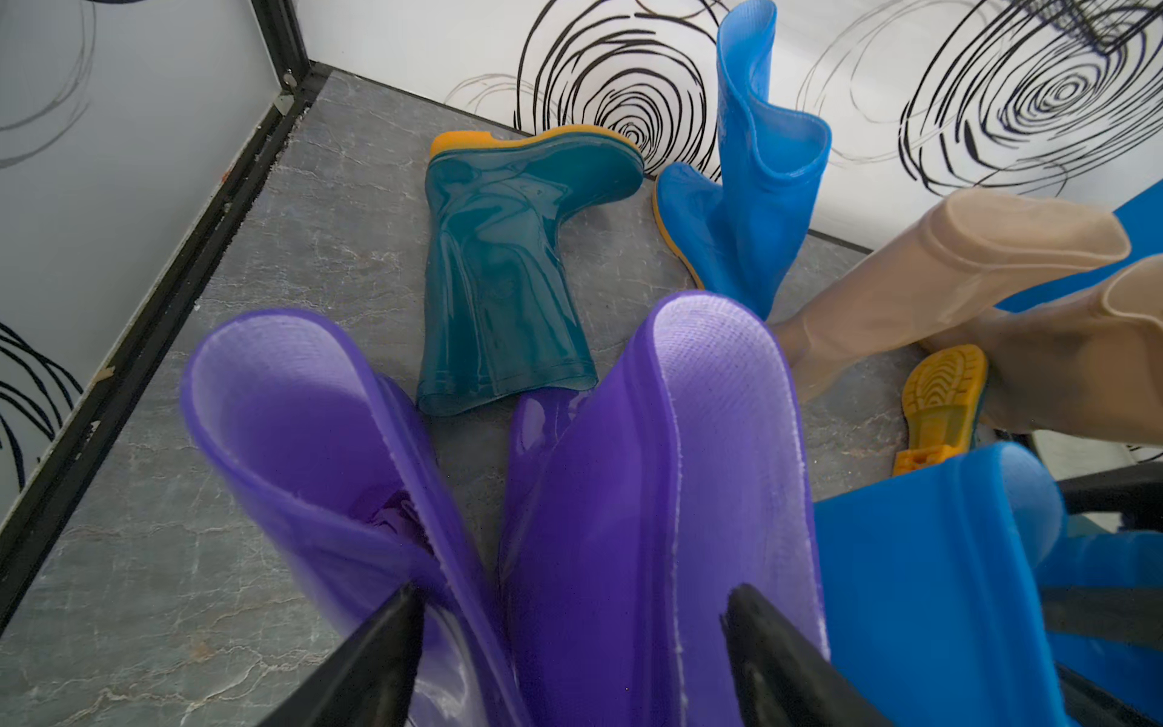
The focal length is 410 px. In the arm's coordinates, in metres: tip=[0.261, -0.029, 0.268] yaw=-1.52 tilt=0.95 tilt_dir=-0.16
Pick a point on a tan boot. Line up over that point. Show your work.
Tan boot: pixel (987, 246)
Going straight down, the gripper lands at: (483, 586)
Gap right in the picture ≈ 0.230 m
Gap up in the picture ≈ 0.153 m
Picture right, in the arm's axes = (cos(yaw), sin(yaw)) = (cos(-1.52), sin(-1.52)) = (0.051, -0.999)
Picture up, in the arm's axes = (-sin(yaw), cos(yaw)) = (0.999, 0.051)
Move = gap right · picture right + gap up · picture up = 0.230 · (0.051, -0.999) + 0.153 · (0.999, 0.051) = (0.165, -0.222) m
New position = tip + move = (0.261, -0.029) + (0.165, -0.222) = (0.426, -0.251) m
Distance to move = √(0.165² + (-0.222)²) = 0.277 m
Lined up already (within 0.02 m)? 0.277 ≥ 0.02, so no
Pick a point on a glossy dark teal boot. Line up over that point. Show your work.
Glossy dark teal boot: pixel (503, 326)
Going straight down, the gripper lands at: (483, 586)
Gap right in the picture ≈ -0.005 m (as if seen from straight overhead; perspective puts the point's pixel right of the landing spot)
Gap up in the picture ≈ 0.193 m
Picture right, in the arm's axes = (cos(yaw), sin(yaw)) = (cos(-1.52), sin(-1.52)) = (0.051, -0.999)
Picture up, in the arm's axes = (-sin(yaw), cos(yaw)) = (0.999, 0.051)
Move = gap right · picture right + gap up · picture up = -0.005 · (0.051, -0.999) + 0.193 · (0.999, 0.051) = (0.193, 0.015) m
New position = tip + move = (0.261, -0.029) + (0.193, 0.015) = (0.454, -0.014) m
Distance to move = √(0.193² + 0.015²) = 0.194 m
Lined up already (within 0.02 m)? 0.194 ≥ 0.02, so no
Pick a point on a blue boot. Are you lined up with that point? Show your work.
Blue boot: pixel (745, 213)
Going straight down, the gripper lands at: (483, 586)
Gap right in the picture ≈ 0.159 m
Gap up in the picture ≈ 0.237 m
Picture right, in the arm's axes = (cos(yaw), sin(yaw)) = (cos(-1.52), sin(-1.52)) = (0.051, -0.999)
Picture up, in the arm's axes = (-sin(yaw), cos(yaw)) = (0.999, 0.051)
Move = gap right · picture right + gap up · picture up = 0.159 · (0.051, -0.999) + 0.237 · (0.999, 0.051) = (0.245, -0.147) m
New position = tip + move = (0.261, -0.029) + (0.245, -0.147) = (0.506, -0.176) m
Distance to move = √(0.245² + (-0.147)²) = 0.286 m
Lined up (within 0.02 m)? 0.286 ≥ 0.02, so no
